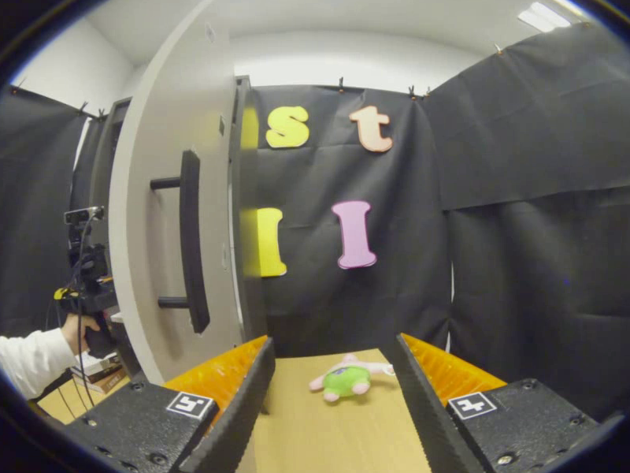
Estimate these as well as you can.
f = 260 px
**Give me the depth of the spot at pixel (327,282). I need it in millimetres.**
about 1012 mm

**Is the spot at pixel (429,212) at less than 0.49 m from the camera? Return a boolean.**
false

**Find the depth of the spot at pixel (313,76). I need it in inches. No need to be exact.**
about 42 in

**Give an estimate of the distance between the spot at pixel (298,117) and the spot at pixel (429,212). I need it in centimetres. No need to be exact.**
about 76 cm

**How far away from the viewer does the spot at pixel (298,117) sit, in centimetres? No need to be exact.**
about 104 cm

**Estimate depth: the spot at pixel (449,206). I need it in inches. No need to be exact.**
about 38 in

